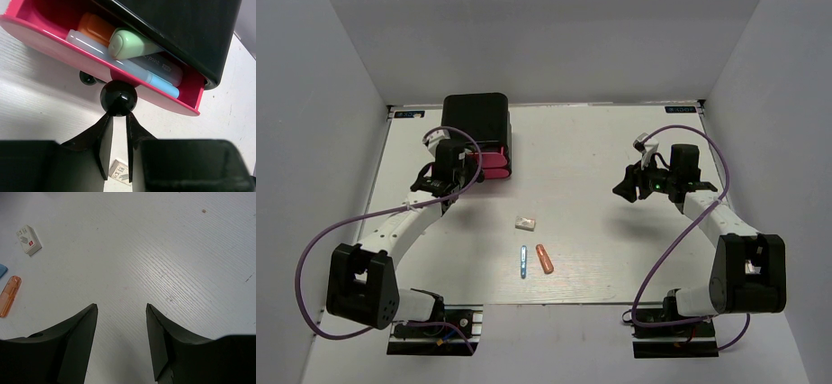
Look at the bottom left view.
The real-world width of the eraser at x=29, y=240 is close to 3.5 centimetres.
Measured end to end, the eraser at x=29, y=240 is approximately 5.9 centimetres.
Measured from the camera, the eraser at x=29, y=240 is 30.8 centimetres away.
